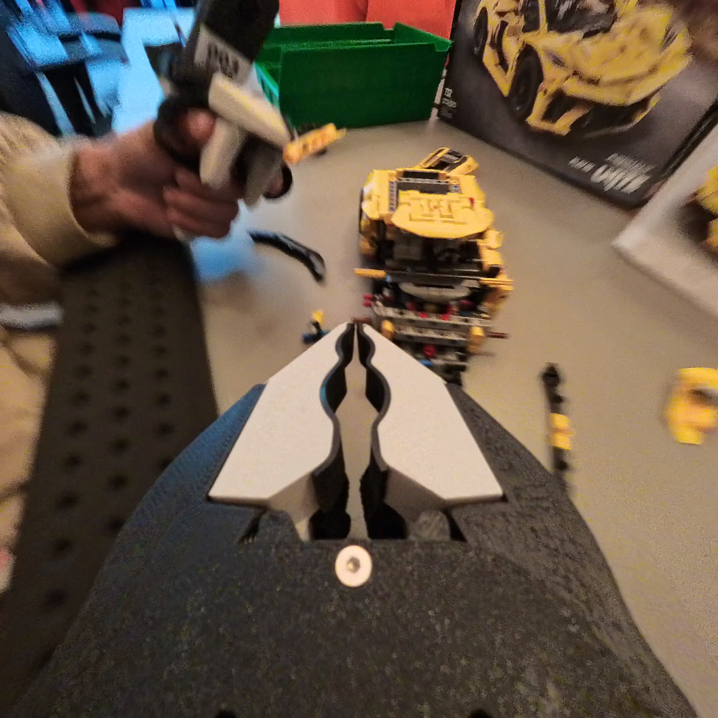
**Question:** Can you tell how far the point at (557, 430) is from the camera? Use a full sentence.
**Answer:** Relative to the camera, the point at (557, 430) sits at a depth of 19.3 cm.

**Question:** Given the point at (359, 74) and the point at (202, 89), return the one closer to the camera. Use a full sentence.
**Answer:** From the camera's viewpoint, the closer of the point at (359, 74) and the point at (202, 89) is the point at (202, 89).

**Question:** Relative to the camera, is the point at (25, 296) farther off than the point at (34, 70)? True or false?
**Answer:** False

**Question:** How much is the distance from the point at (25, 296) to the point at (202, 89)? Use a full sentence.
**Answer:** Taking depth into account, the point at (25, 296) and the point at (202, 89) are 24.2 cm apart.

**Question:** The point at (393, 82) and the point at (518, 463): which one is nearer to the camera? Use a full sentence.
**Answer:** Of the point at (393, 82) and the point at (518, 463), the shallower in depth is the point at (518, 463).

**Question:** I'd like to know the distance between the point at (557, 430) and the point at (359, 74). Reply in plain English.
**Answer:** Straight-line distance, the point at (557, 430) to the point at (359, 74): 57.7 cm.

